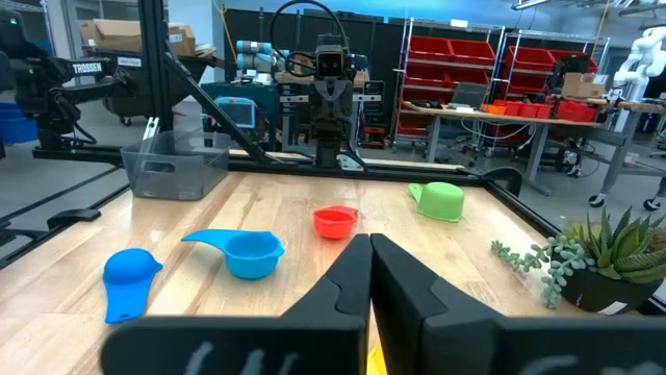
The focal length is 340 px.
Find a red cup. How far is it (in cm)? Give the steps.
Location: (335, 221)
Endpoints: (313, 222), (356, 222)
Size in pixels = 356 - 313 = 43 px
Actual size ≈ 6.0 cm
Depth = focal length · actual size / size in pixels = 340 · 6.0 / 43 = 47.4 cm
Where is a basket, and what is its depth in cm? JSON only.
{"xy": [175, 170], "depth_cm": 54.9}
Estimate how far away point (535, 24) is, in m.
4.315
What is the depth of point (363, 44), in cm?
421.2
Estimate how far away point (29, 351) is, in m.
0.272
